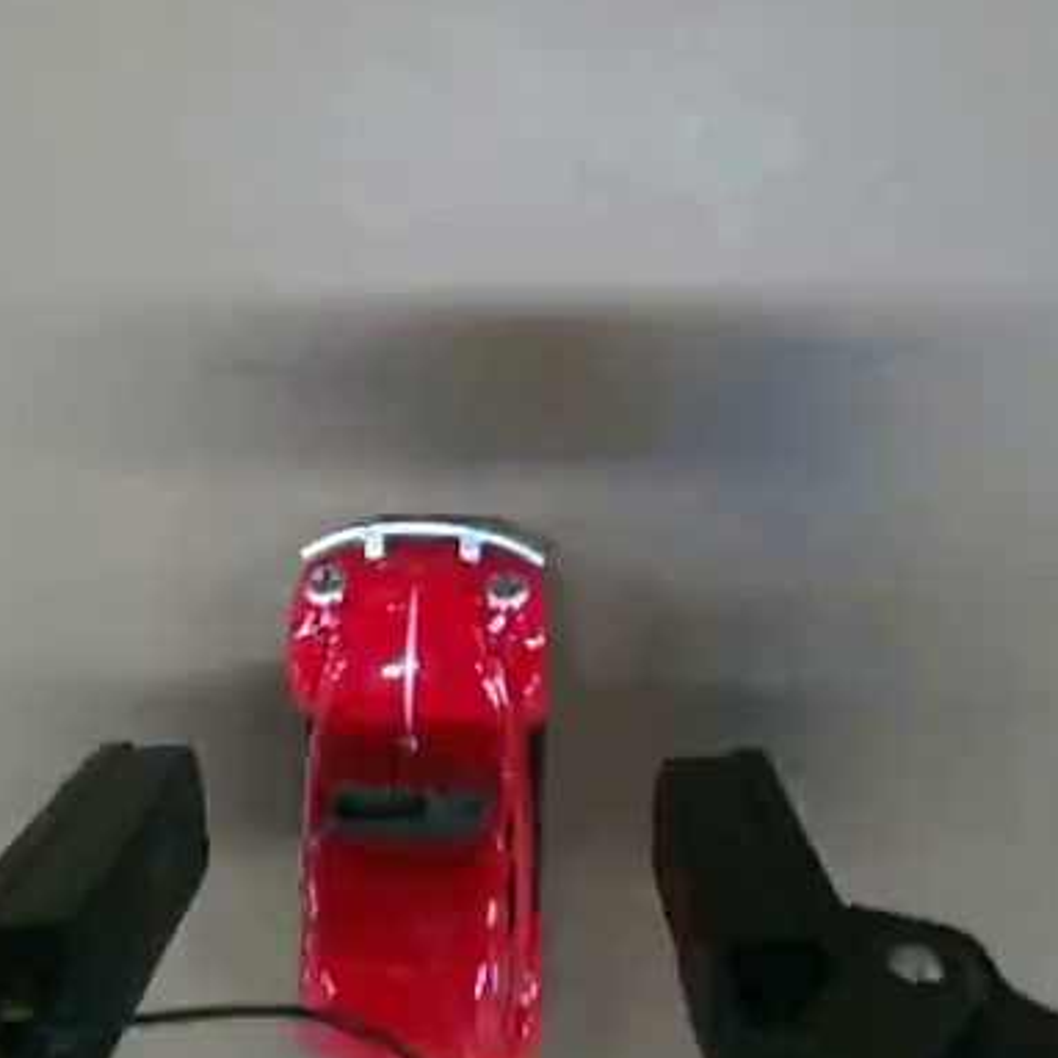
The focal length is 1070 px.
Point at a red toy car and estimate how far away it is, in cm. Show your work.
Location: (421, 611)
Opposite edges: (307, 796), (539, 801)
Size in the image = √((539 − 307)² + (801 − 796)²) = 232 px
True size ≈ 3.7 cm
Distance = focal length × true size / size in the image = 1070 × 3.7 / 232 = 17.1 cm
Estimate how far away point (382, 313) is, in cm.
18.4
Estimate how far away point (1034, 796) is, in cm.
19.1
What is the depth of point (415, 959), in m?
0.17
